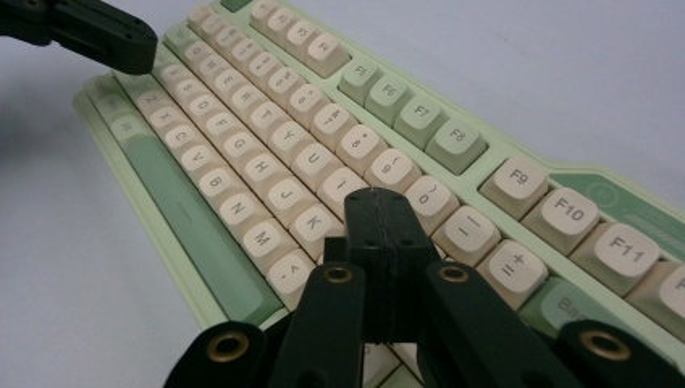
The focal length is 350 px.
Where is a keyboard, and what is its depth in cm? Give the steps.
Pixel: (272, 120)
Edges: (102, 150), (664, 203)
Apparent span = sqrt((664 - 102)^2 + (203 - 150)^2) = 564 px
True span: about 25.1 cm
Distance from the camera = focal length * true span / apparent span = 350 * 25.1 / 564 = 15.6 cm
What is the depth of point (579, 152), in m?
0.169
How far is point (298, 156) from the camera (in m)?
0.154
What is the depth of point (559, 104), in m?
0.186
